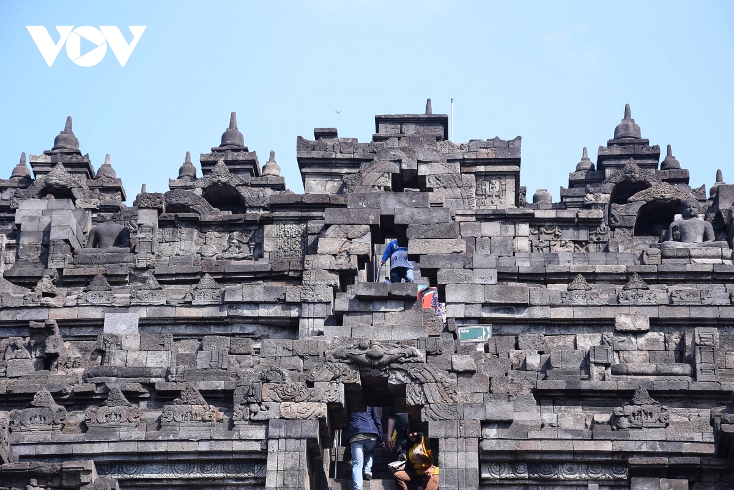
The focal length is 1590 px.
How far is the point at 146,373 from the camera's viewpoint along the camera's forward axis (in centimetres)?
3488

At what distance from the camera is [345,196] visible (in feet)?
143

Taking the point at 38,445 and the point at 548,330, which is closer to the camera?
the point at 38,445

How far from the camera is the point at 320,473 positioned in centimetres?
3338

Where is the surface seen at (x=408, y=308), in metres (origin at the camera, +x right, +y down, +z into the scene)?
(0.94, 1.46, 36.25)

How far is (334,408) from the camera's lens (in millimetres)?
32312

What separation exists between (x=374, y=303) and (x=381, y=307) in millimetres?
208

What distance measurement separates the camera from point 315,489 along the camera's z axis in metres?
32.8

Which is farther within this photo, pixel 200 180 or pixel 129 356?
pixel 200 180

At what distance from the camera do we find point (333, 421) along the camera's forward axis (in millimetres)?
32750

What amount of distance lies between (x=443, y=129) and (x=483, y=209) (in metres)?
6.33

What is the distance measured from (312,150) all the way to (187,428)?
18.6 meters

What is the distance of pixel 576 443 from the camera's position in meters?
31.6

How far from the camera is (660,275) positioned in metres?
41.4

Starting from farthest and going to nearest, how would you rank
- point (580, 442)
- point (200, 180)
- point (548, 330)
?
point (200, 180)
point (548, 330)
point (580, 442)

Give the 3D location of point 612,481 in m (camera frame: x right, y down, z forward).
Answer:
(4.85, 4.68, 31.47)

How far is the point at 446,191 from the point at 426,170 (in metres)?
0.86

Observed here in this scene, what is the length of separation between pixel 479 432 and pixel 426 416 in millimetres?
1131

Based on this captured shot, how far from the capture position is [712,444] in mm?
31312

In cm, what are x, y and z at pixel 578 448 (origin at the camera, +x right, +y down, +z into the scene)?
(420, 404, 3153)

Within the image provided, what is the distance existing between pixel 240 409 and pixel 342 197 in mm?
12422

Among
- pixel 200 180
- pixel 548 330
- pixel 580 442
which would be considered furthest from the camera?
pixel 200 180

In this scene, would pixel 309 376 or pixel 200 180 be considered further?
pixel 200 180
